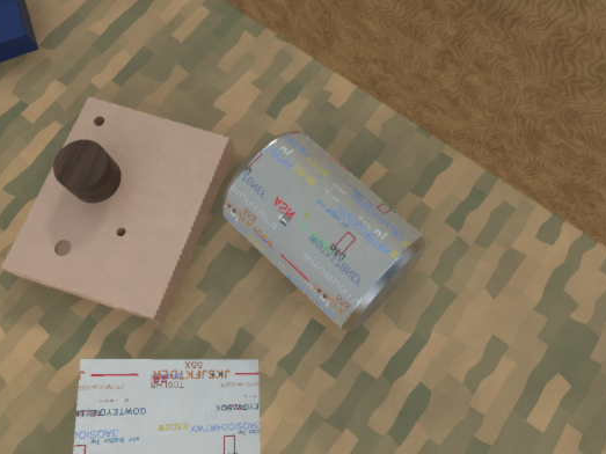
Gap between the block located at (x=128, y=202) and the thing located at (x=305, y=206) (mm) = 21
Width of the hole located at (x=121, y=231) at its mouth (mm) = 6
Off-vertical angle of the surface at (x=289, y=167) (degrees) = 80
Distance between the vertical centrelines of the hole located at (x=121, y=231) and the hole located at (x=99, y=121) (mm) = 83
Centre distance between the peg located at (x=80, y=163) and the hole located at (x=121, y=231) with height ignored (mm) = 42
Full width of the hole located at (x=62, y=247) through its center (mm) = 11
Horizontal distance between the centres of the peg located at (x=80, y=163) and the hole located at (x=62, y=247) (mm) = 49
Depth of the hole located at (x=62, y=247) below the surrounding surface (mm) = 4
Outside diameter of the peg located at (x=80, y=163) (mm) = 34
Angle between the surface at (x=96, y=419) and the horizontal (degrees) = 34
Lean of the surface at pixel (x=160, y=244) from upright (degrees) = 90
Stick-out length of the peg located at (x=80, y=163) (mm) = 27
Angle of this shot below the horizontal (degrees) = 73
